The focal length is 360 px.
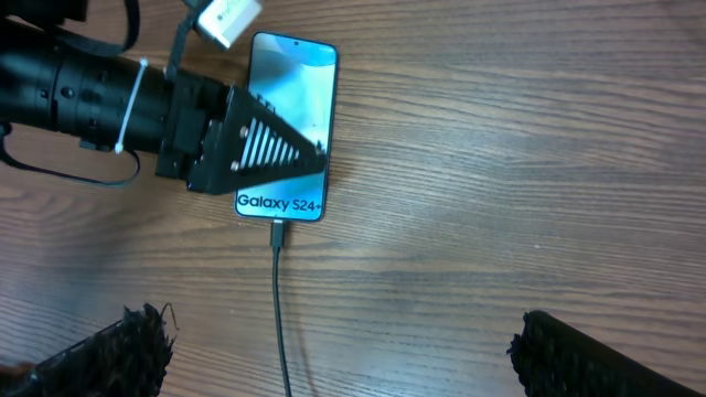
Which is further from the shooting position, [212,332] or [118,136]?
[212,332]

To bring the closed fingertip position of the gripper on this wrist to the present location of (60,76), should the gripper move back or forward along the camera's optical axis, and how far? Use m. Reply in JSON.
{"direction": "forward", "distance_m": 0.099}

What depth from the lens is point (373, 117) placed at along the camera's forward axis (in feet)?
1.037

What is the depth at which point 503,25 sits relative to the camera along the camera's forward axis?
296 mm

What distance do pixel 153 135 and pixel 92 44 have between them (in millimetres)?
62

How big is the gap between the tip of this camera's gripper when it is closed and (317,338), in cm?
24.5

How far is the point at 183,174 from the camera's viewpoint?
0.217m

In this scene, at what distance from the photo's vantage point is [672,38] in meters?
0.270

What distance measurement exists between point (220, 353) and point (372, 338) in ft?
0.488

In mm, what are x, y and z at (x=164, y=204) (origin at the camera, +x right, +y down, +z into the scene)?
(-185, 8, 357)

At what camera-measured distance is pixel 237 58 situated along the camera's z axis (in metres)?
0.346

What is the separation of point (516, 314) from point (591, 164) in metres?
0.133

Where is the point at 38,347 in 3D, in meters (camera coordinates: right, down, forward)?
(-0.338, 0.164, 0.385)

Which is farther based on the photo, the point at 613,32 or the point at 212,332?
the point at 212,332

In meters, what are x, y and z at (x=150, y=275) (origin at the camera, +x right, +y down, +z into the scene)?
(-0.201, 0.079, 0.358)

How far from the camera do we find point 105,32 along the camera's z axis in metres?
0.380

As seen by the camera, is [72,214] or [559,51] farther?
[72,214]

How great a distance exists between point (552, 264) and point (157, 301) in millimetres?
365

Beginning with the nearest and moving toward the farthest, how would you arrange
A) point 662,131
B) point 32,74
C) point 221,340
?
point 32,74
point 662,131
point 221,340

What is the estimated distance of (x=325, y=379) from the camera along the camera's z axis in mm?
317

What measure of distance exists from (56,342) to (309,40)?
1.351ft

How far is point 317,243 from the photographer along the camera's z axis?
323 millimetres

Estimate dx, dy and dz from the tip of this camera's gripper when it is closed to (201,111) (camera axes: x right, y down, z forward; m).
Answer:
(-0.088, -0.085, 0.116)

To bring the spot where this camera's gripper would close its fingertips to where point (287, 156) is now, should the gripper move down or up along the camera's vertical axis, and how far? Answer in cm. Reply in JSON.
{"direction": "up", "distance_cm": 6.3}

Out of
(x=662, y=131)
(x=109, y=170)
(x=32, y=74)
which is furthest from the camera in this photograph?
(x=109, y=170)

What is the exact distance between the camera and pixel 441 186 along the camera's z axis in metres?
0.302

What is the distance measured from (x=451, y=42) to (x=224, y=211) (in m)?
0.256
